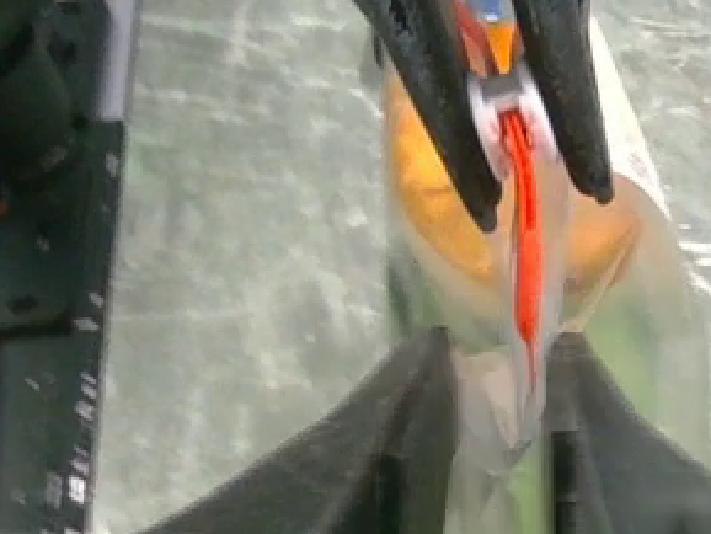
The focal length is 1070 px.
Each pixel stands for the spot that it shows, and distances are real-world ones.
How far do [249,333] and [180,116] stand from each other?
13.0cm

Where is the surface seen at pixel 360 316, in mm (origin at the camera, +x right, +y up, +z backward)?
(4, -20, -441)

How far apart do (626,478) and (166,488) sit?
0.34 m

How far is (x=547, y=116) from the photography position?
13.8cm

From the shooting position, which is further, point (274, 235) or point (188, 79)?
point (188, 79)

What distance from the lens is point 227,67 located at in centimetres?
53.7

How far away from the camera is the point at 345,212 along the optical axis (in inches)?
18.67

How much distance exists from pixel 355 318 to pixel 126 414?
3.69 inches

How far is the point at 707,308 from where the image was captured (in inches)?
16.55

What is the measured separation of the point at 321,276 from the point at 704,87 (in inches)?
8.11

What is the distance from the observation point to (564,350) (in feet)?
0.42

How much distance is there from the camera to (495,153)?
140mm

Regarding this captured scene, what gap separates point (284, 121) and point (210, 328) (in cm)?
11.5

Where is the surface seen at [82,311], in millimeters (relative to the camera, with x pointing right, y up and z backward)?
(-108, -17, -457)

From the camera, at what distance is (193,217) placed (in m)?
0.48

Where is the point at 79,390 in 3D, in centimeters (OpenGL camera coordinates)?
(-10.3, -4.7, -43.7)

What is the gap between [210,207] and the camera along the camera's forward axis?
19.09 inches

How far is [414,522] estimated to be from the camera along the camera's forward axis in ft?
0.39

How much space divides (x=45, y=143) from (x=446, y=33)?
370 mm
